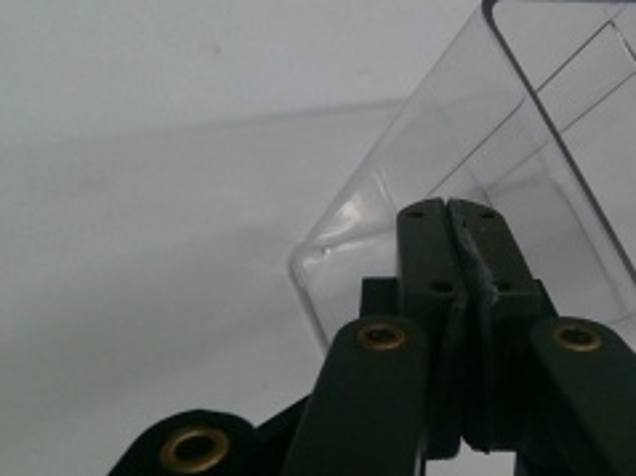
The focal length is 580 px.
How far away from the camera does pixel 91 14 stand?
0.185 metres

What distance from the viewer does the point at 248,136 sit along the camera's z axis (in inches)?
7.30

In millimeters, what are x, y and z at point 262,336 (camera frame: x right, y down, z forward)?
(-14, 27, 160)

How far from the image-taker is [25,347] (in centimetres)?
14.1

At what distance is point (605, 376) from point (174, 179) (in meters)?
0.134

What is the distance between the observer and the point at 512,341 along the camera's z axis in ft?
0.260

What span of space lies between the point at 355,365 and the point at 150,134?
0.125 meters

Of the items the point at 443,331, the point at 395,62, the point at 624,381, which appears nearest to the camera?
the point at 624,381

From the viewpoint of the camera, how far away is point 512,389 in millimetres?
79

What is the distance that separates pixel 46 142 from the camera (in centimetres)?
16.3

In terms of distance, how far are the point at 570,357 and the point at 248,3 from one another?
180mm

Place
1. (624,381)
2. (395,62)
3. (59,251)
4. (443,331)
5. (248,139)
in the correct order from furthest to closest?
(395,62), (248,139), (59,251), (443,331), (624,381)

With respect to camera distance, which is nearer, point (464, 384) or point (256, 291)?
point (464, 384)

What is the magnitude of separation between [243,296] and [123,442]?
0.046 m

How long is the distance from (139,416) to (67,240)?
4.7 centimetres

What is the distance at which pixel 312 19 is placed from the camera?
0.217 m

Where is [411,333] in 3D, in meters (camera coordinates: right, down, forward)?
(0.012, 0.013, 0.075)

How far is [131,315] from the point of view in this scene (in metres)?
0.151

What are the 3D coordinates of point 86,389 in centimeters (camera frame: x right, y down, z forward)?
(-5.2, 3.5, 14.1)

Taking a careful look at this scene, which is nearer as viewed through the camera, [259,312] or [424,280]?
[424,280]

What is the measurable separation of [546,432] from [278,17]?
18.1 cm

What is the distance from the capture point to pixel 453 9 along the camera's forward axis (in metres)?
0.252
